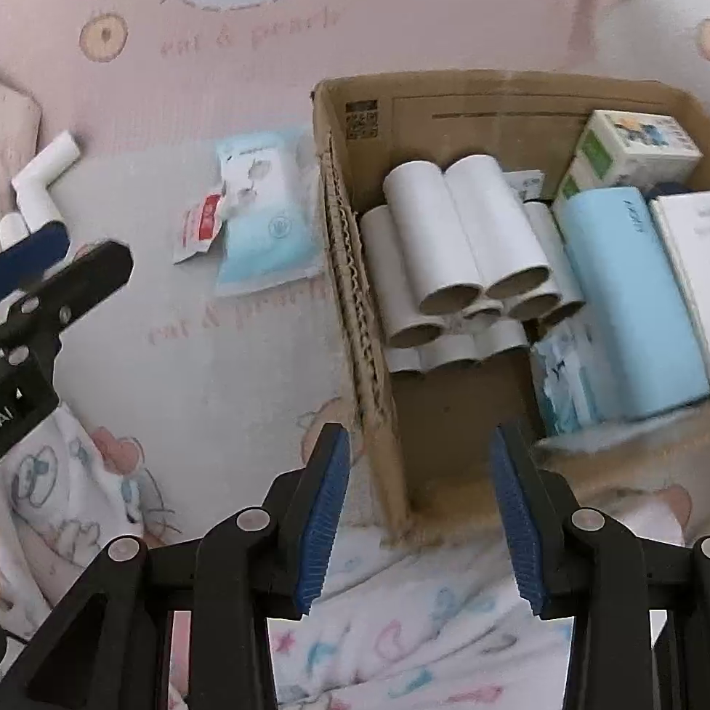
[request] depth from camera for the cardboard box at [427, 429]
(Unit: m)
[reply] roughly 0.345 m
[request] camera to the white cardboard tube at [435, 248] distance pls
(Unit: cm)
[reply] roughly 27.3 cm
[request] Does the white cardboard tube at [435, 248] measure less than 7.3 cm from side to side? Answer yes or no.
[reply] yes
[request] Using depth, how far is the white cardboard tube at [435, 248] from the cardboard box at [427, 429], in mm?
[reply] roughly 148 mm
